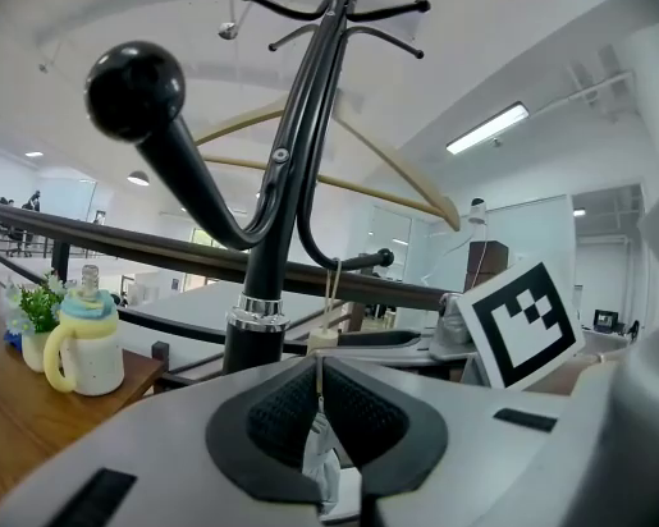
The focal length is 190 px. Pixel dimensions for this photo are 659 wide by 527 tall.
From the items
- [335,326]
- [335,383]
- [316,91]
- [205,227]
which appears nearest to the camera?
[205,227]

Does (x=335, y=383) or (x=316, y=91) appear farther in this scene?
(x=316, y=91)

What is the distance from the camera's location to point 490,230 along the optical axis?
7.730ft

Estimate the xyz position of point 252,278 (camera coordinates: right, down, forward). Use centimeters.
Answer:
(-5.9, 1.1, 14.1)

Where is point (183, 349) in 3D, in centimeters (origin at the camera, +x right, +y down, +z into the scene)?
(-148.5, 88.7, 157.8)

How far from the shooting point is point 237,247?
0.090 m

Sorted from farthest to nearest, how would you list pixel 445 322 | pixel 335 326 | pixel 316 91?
pixel 335 326 → pixel 316 91 → pixel 445 322

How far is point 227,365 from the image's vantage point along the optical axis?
134 mm

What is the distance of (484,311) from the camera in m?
0.093

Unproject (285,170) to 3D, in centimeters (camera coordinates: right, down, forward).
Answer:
(-3.1, -6.9, 13.2)

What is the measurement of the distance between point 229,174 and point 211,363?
4.310 metres

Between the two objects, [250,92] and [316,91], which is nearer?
[316,91]

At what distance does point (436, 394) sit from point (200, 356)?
89.39 inches

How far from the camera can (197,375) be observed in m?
1.571

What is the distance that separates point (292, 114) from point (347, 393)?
20.1 centimetres

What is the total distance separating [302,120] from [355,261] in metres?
0.140

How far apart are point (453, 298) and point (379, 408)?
0.385 feet

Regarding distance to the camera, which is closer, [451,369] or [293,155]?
[451,369]

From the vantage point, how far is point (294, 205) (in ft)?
0.497

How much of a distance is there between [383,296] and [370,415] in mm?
527

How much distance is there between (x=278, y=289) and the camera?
150 millimetres

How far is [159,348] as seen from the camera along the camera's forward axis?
142.8cm

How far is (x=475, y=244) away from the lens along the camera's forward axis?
79.2cm
